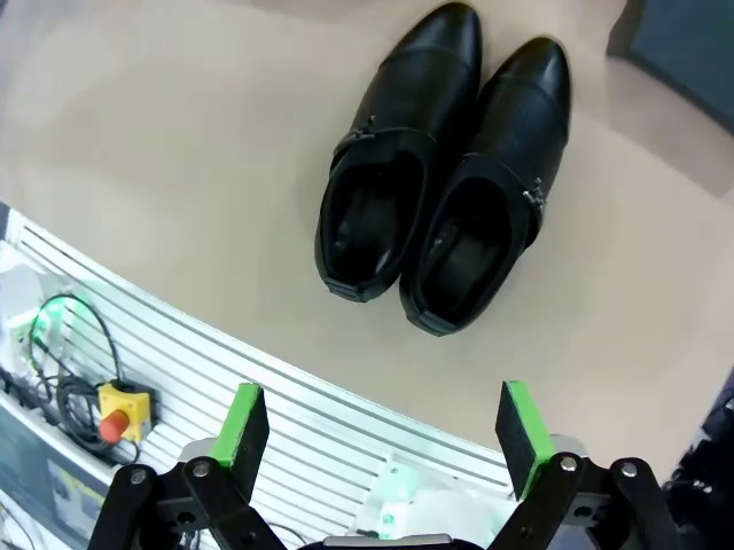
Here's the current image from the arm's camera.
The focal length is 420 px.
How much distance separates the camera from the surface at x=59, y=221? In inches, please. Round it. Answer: Depth: 16 in.
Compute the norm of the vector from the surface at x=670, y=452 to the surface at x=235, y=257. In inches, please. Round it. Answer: About 20 in.
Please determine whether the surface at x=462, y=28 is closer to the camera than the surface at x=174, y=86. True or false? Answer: true
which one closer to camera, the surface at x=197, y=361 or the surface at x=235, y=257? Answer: The surface at x=235, y=257 is nearer.
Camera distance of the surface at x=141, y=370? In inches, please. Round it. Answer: About 23 in from the camera.
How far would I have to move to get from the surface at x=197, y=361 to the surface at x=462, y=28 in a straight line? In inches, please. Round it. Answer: It's about 21 in.
